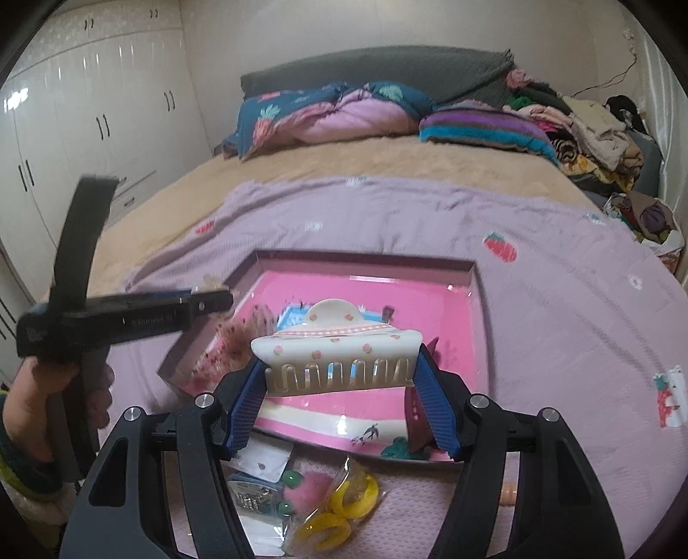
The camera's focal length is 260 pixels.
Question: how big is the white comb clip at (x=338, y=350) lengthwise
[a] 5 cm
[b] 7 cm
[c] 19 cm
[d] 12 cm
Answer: b

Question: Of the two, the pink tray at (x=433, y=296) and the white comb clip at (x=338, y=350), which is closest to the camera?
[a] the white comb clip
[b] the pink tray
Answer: a

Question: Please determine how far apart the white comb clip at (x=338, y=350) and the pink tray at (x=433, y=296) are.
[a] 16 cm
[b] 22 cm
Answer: b

